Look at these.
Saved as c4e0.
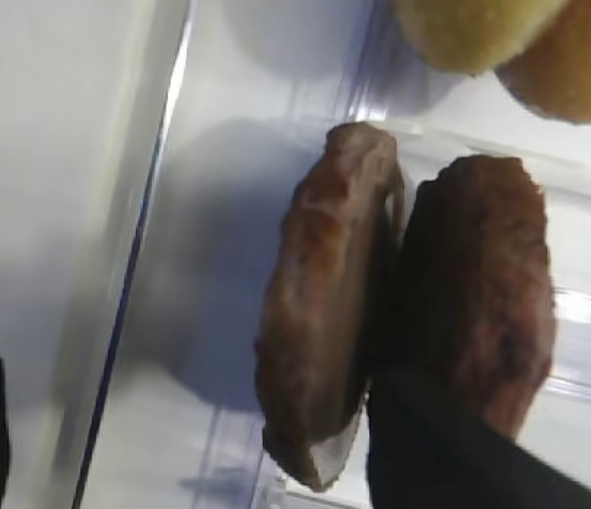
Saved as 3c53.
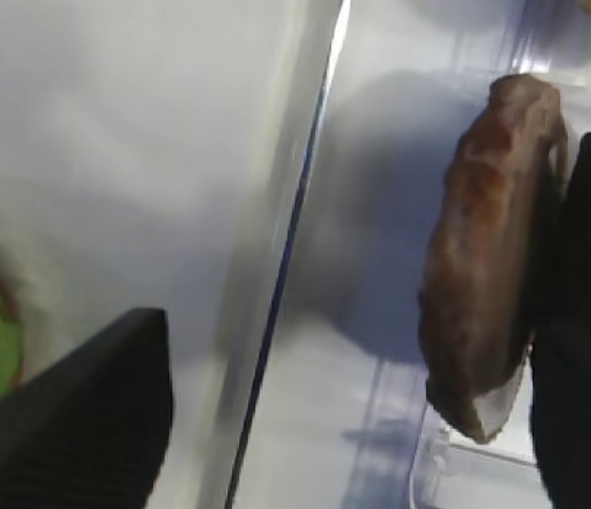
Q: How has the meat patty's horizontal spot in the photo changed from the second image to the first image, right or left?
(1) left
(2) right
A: 1
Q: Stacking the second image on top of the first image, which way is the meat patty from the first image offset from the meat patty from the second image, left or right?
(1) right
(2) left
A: 2
